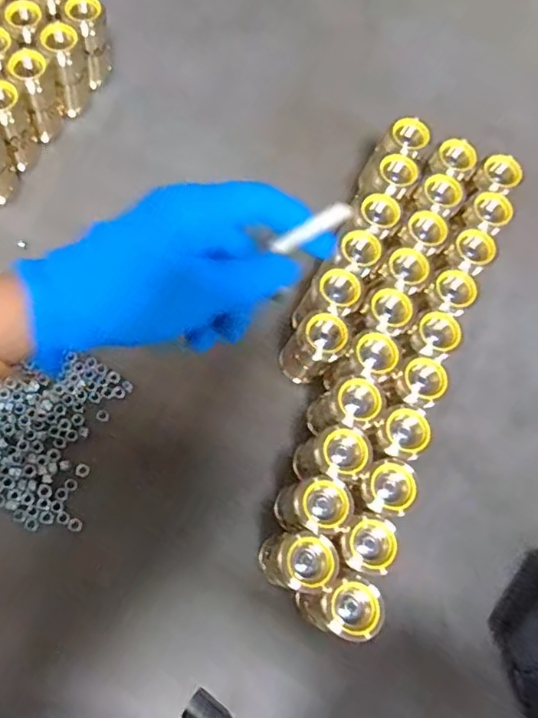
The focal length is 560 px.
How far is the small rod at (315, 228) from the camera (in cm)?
27.2
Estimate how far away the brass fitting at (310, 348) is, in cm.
36.5
